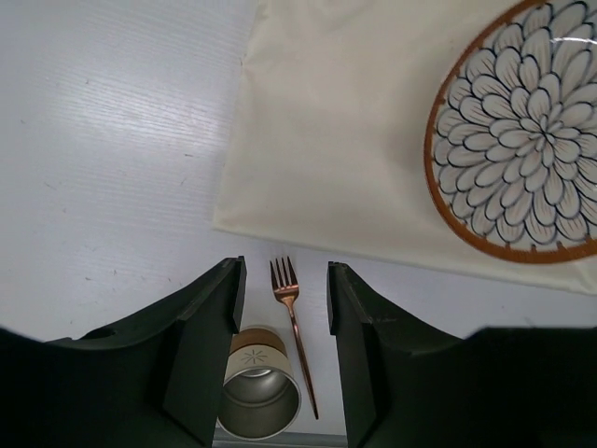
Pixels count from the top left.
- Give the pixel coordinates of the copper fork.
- (294, 318)
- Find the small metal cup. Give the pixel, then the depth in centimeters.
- (259, 388), 38.0 cm
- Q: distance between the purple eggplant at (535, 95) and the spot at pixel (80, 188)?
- no purple eggplant visible
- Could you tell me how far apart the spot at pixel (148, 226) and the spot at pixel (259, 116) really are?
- 14.8 cm
